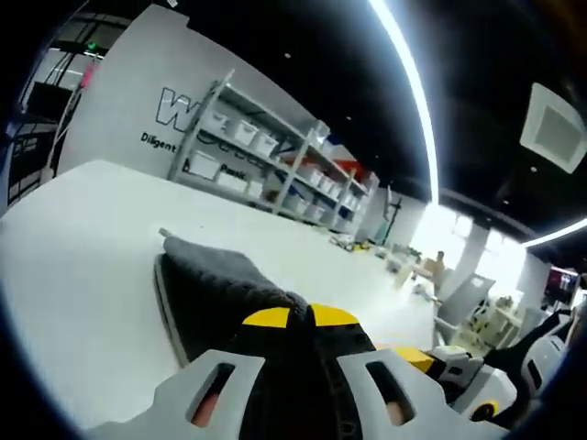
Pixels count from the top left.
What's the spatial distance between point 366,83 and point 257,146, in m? About 1.741 metres
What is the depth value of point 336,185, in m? About 3.777 metres
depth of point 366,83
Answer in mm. About 2073 millimetres
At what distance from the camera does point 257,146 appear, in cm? About 224.5 centimetres
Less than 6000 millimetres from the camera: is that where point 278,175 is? Yes
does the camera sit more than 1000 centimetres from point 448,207 No
